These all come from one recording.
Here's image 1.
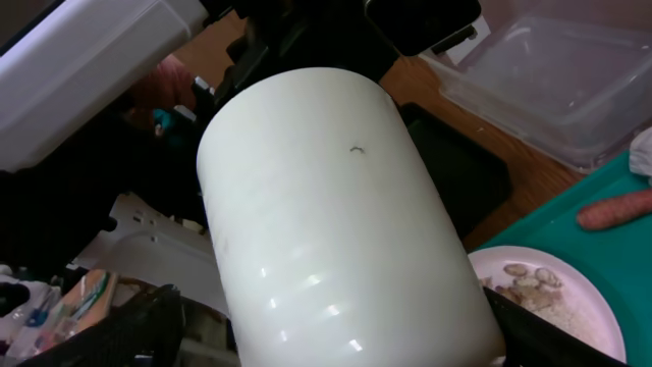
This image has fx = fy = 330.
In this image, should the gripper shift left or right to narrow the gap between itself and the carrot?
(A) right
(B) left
(A)

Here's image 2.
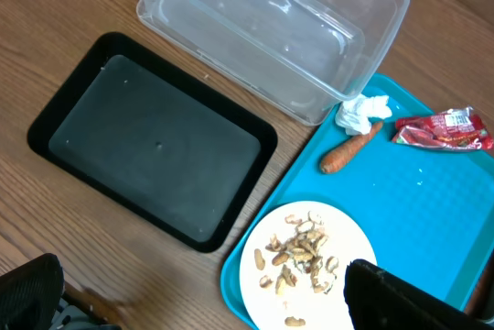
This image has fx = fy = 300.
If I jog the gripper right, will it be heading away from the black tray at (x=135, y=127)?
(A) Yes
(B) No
(A)

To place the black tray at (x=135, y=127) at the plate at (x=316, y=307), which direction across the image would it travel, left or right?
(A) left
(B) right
(B)

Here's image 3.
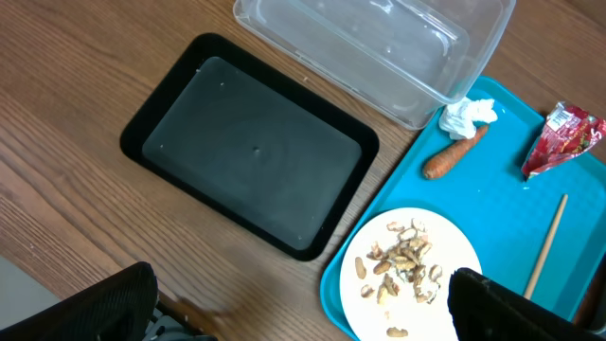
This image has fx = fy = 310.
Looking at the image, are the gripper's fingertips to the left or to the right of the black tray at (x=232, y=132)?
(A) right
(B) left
(A)

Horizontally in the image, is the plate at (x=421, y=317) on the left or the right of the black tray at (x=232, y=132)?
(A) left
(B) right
(B)

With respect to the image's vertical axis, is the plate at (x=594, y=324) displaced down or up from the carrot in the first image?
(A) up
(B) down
(B)

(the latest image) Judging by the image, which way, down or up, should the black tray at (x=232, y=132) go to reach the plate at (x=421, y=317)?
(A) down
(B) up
(A)

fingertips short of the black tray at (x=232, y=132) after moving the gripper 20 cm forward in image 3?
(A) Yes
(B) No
(A)

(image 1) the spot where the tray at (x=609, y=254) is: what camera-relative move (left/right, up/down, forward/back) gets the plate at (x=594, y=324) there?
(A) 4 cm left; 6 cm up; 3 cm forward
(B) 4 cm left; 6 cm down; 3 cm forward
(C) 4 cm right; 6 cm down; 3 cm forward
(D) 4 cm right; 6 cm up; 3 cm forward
(D)

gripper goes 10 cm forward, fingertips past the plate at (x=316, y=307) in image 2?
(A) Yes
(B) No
(B)

